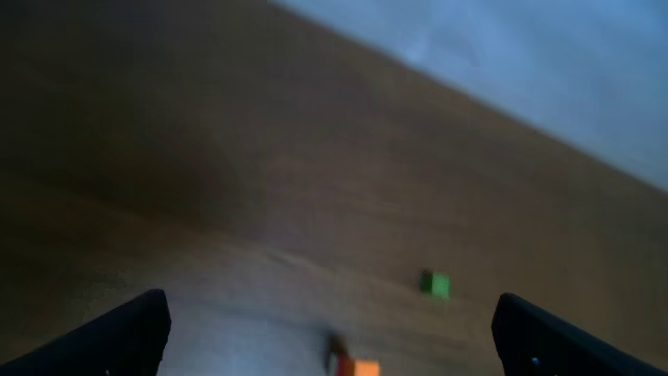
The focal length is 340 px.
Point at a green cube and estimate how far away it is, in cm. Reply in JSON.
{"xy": [434, 282], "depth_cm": 46.0}
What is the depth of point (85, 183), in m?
0.358
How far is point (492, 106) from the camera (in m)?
0.649
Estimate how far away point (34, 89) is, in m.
0.367
